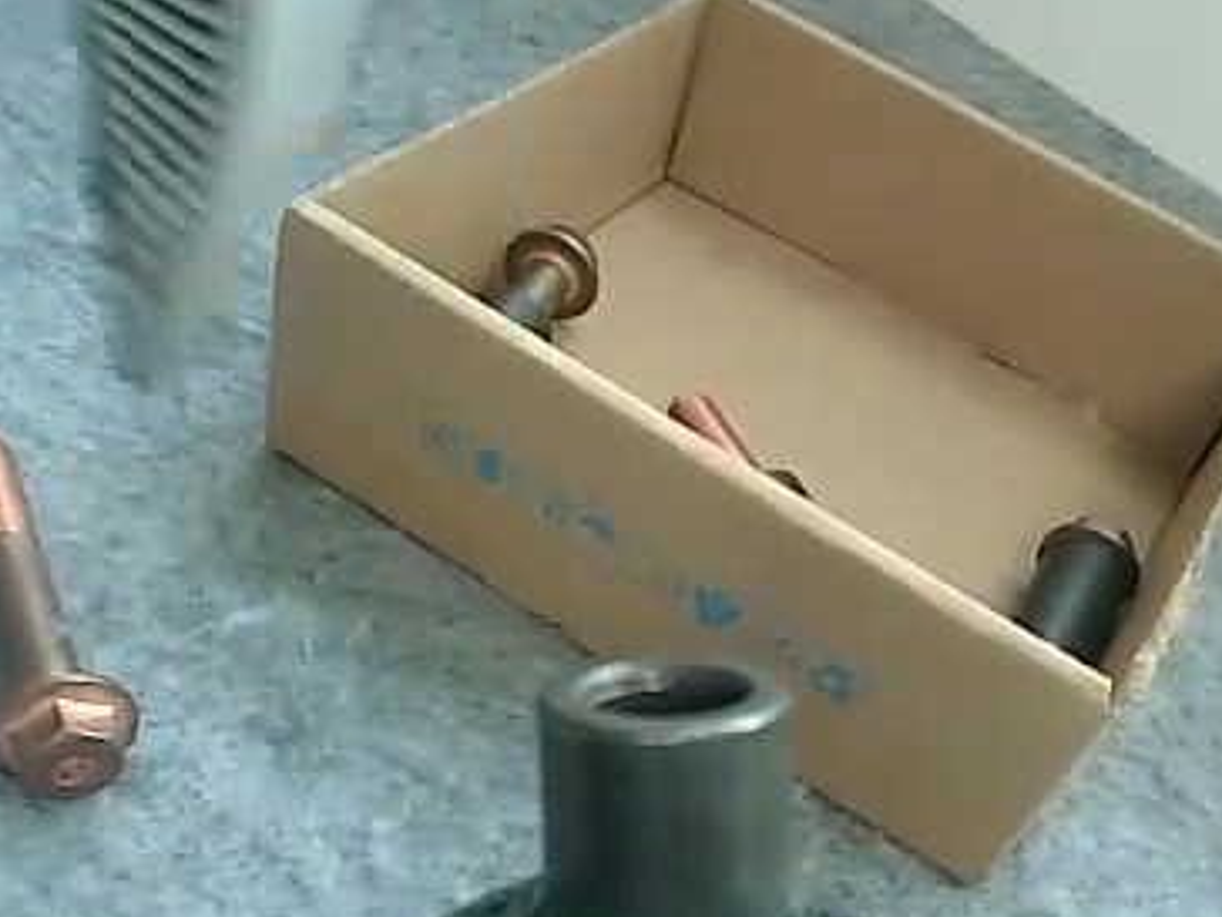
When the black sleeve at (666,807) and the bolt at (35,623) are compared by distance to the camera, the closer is the black sleeve.
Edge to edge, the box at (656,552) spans 159 mm.
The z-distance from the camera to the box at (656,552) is 242 mm.
